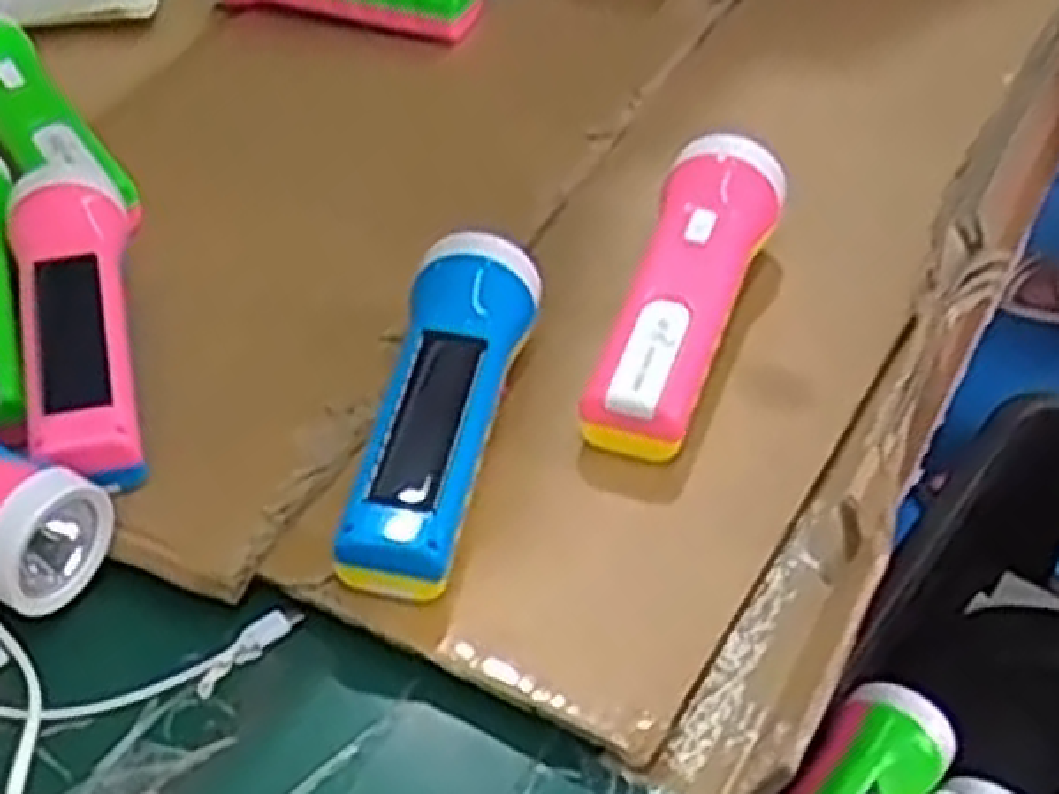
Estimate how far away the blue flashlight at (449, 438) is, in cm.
54.0
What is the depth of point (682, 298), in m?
0.558
